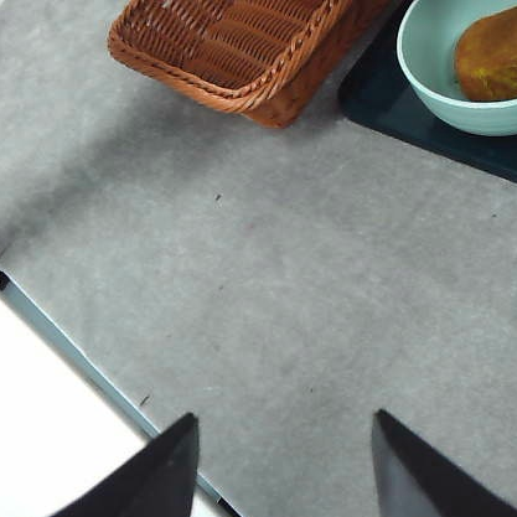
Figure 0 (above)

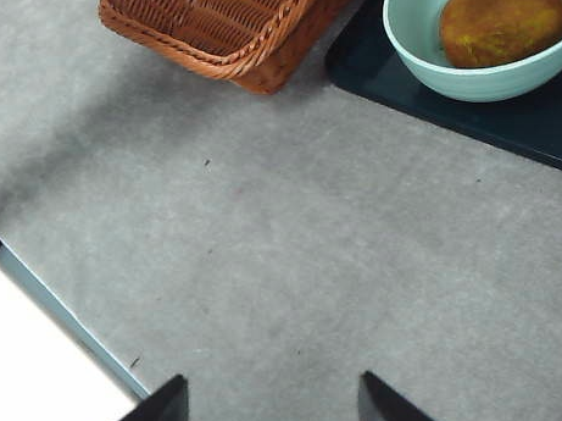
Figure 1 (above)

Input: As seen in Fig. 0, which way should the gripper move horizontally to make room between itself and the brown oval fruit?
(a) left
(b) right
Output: a
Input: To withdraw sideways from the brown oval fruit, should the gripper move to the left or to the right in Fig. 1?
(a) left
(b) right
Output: a
